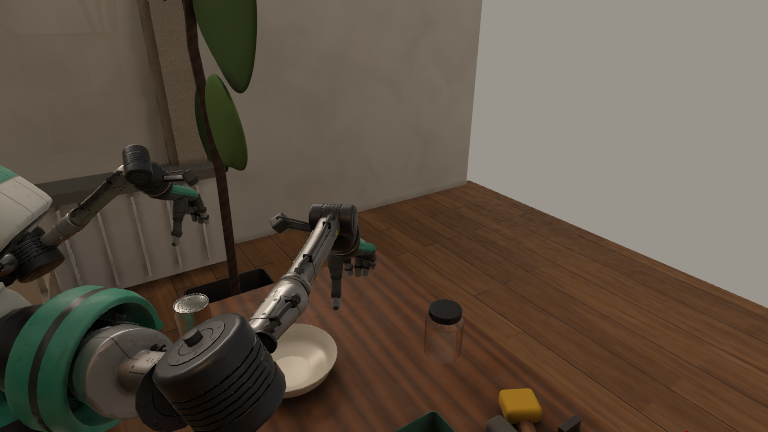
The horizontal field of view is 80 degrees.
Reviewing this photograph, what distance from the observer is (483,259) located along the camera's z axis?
10.073 feet

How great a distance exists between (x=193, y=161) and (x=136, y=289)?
0.83 m

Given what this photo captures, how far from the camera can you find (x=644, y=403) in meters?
1.97

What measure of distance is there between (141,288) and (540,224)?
2.80m

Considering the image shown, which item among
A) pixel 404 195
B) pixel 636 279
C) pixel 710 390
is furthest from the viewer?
pixel 404 195

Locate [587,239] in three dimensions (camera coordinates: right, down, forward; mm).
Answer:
(1479, 171, 3342)

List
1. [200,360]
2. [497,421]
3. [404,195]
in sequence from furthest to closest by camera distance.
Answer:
[404,195] > [497,421] > [200,360]

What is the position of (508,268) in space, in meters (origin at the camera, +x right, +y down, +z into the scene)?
(0.804, 0.339, 2.968)

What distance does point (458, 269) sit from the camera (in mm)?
2953

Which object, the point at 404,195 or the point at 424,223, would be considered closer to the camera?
the point at 424,223

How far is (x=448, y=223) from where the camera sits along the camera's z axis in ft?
11.70

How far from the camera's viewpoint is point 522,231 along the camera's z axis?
3451mm

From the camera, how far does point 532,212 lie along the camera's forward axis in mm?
3766

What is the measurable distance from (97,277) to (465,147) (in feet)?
9.80

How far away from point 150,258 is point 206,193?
19.28 inches

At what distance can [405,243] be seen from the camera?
326.6 cm

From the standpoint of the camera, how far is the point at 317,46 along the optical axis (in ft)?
10.03

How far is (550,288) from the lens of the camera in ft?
9.07

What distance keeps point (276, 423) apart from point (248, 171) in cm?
239.3

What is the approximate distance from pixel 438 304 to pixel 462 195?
308.7cm

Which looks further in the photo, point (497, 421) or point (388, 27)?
point (388, 27)

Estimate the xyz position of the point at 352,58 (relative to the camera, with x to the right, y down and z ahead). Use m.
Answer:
(-0.221, -1.106, 3.229)

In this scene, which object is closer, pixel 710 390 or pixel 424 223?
pixel 710 390
